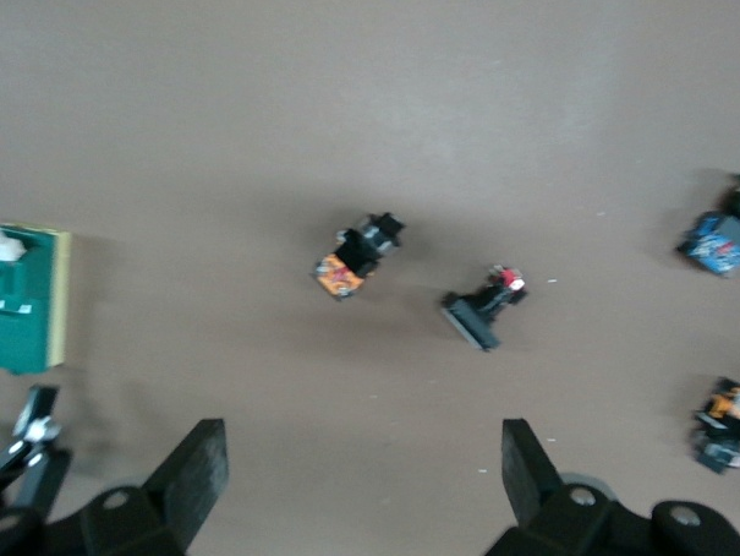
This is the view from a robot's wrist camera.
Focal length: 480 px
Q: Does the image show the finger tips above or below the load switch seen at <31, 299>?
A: below
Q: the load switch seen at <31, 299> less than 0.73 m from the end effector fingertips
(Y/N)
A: Y
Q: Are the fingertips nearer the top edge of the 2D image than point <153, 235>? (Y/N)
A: N
